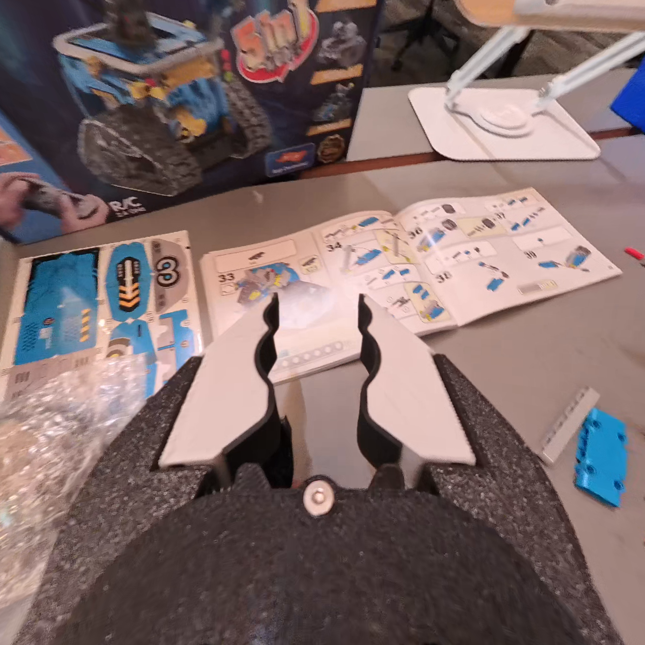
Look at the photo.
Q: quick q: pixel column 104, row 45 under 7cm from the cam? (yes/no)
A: No
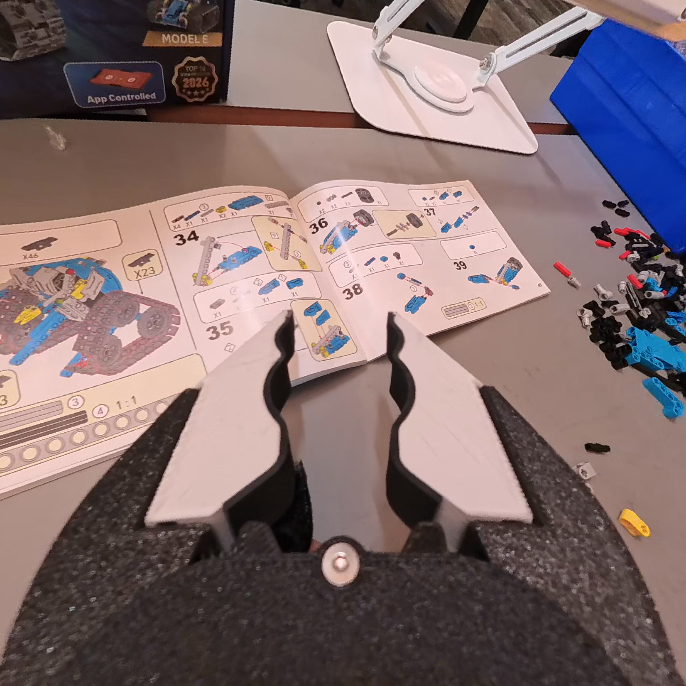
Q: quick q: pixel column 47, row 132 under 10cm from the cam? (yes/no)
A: No
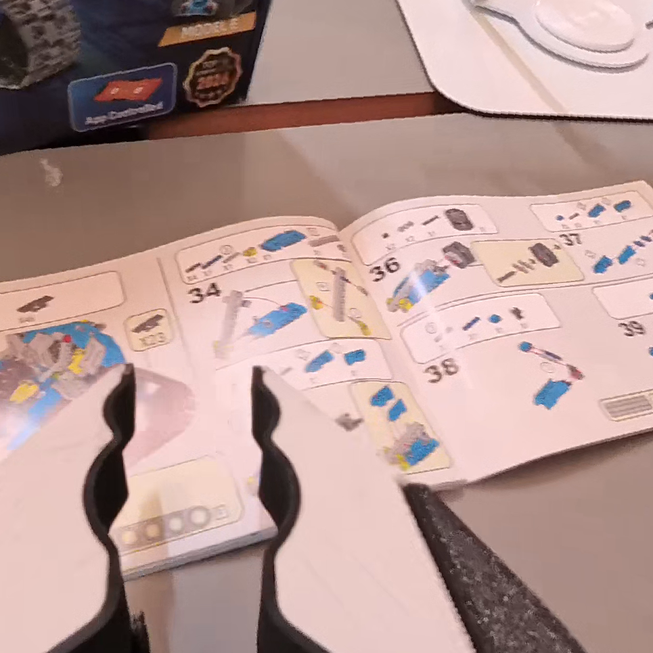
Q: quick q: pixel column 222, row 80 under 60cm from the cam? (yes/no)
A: Yes
